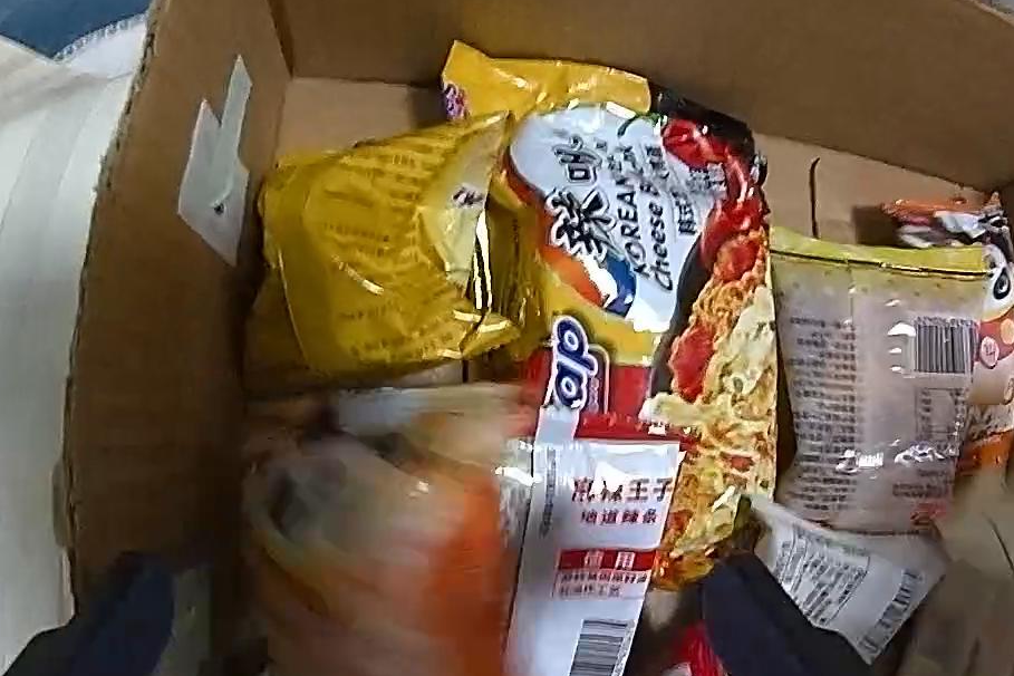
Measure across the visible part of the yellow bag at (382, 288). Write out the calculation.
True size ≈ 5.8 cm
Edge pixels: (362, 143), (394, 374)
Size in the image = √((394 − 362)² + (374 − 143)²) = 233 px
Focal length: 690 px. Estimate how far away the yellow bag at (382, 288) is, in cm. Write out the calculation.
Depth = focal length × true size ÷ size in the image = 690 × 5.8 ÷ 233 = 17.2 cm
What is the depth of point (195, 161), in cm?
13.8
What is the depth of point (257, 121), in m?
0.17
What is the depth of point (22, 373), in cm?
17.8
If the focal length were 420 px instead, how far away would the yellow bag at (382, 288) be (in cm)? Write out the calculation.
Depth = focal length × true size ÷ size in the image = 420 × 5.8 ÷ 233 = 10.5 cm
